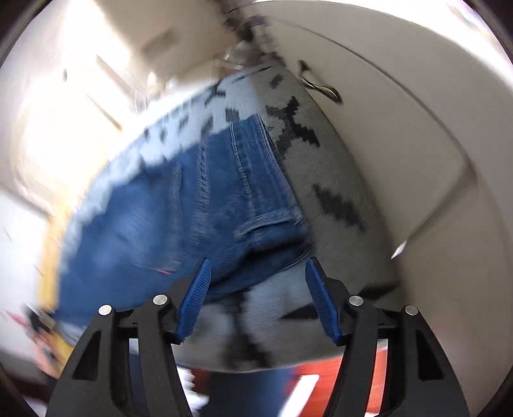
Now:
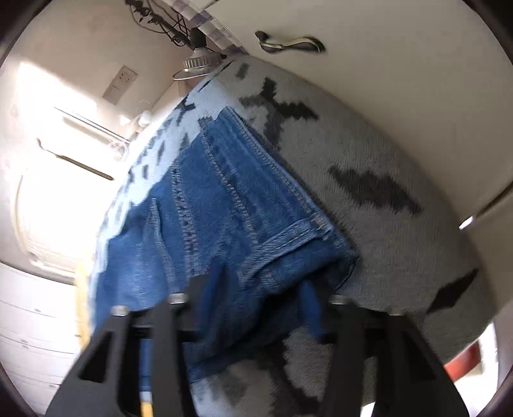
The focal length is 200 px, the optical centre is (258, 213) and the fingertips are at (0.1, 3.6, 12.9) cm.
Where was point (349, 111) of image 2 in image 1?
[343, 149]
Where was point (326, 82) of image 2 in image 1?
[336, 122]
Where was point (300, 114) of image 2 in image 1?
[308, 139]
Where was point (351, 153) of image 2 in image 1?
[332, 179]
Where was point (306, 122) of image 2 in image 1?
[310, 146]
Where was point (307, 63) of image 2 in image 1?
[328, 104]
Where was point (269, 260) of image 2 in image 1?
[259, 226]
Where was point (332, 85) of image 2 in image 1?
[339, 126]
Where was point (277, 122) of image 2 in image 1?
[289, 138]
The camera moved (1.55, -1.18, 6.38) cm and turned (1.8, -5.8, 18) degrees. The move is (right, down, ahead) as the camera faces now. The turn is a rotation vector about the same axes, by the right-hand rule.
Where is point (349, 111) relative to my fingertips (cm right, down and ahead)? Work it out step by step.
Same point in image 1: (343, 149)
Lens distortion: too large to triangulate
Estimated depth: about 15.3 cm
Right of the camera: about 8.4 cm
Down from the camera: about -9.4 cm
Offset = (right, down, depth) - fingertips = (8.4, -9.4, 15.3) - (0.1, 3.6, 12.9) = (8.3, -13.0, 2.4) cm
Between the fingers? no
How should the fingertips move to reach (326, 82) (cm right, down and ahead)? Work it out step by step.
Same point in image 1: (336, 122)
Lens distortion: too large to triangulate
Estimated depth: about 15.7 cm
Right of the camera: about 6.8 cm
Down from the camera: about -12.9 cm
Offset = (right, down, depth) - fingertips = (6.8, -12.9, 15.7) - (0.1, 3.6, 12.9) = (6.7, -16.5, 2.8) cm
Between the fingers? no
